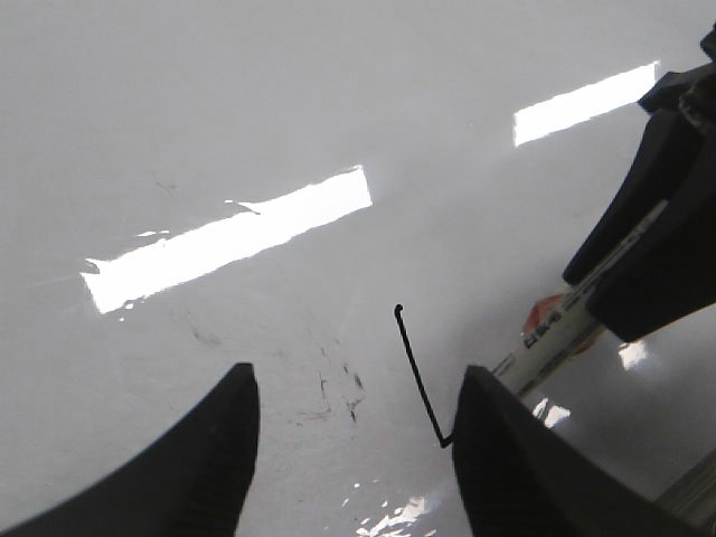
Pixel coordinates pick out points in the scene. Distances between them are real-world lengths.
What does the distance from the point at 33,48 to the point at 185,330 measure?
153 mm

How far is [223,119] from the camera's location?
26.9 cm

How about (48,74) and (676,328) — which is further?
(676,328)

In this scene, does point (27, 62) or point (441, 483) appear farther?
point (27, 62)

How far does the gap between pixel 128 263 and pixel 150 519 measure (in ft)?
0.586

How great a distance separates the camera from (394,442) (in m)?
0.222

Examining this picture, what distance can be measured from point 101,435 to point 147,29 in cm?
19.5

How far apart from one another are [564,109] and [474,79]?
61mm

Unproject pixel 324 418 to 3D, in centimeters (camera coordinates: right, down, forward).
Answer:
(-1.3, 6.8, 21.8)

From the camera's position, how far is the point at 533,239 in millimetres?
289

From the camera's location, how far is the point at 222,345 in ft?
0.723

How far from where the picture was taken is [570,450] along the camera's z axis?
0.272 ft

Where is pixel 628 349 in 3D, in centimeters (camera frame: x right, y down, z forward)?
(13.3, 5.1, 27.5)

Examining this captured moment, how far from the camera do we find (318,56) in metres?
0.306

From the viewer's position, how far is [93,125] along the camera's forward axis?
0.248 metres

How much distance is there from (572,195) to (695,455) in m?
0.142

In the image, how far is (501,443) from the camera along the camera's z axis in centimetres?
8.6

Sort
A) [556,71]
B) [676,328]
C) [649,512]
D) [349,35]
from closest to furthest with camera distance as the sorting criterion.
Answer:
[649,512], [676,328], [349,35], [556,71]

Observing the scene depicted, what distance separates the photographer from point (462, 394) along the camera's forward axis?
0.352 feet

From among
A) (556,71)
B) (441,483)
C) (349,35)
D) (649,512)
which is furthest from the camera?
(556,71)

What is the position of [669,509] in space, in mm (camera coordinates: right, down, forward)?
(134, 114, 240)

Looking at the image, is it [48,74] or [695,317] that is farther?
[695,317]

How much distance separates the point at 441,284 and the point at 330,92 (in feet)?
0.393
